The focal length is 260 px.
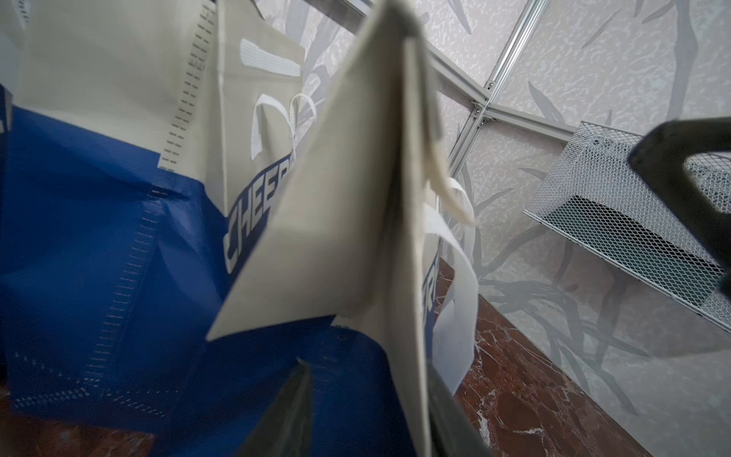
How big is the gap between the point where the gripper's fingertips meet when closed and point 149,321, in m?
0.153

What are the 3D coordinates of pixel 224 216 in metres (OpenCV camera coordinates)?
(-0.084, -0.006, 0.154)

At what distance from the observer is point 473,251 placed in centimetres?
72.9

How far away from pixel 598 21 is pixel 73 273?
884mm

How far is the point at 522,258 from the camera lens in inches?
24.79

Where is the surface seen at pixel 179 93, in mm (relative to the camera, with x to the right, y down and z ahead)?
(-98, -67, 135)

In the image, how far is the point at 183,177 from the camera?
0.149 metres

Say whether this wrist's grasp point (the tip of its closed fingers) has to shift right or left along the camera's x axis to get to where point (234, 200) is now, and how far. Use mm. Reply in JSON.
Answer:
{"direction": "left", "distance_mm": 78}

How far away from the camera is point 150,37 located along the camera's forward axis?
0.119m

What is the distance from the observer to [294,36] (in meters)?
0.427

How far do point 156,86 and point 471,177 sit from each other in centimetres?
74.7

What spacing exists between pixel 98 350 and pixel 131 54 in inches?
6.39

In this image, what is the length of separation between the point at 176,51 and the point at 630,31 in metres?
0.775

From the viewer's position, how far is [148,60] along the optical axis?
122 mm

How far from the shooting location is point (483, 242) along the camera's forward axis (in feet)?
2.322

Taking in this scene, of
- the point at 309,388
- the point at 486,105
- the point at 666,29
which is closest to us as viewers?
the point at 309,388

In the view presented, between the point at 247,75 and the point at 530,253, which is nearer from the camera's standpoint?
the point at 247,75

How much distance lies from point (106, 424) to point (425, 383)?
24.1 cm

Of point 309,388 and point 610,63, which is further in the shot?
point 610,63

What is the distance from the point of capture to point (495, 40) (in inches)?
25.09

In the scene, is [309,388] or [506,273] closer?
[309,388]

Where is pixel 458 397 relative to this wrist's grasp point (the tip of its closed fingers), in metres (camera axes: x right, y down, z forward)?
(0.123, 0.154, 0.235)

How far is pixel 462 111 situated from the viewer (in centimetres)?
70.3

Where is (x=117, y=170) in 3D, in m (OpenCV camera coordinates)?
(-0.129, -0.028, 0.134)

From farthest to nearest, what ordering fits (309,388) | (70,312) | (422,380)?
(70,312) > (309,388) > (422,380)

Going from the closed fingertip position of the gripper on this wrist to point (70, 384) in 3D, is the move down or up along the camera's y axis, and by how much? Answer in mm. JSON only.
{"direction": "down", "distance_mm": 41}

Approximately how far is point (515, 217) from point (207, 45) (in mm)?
696
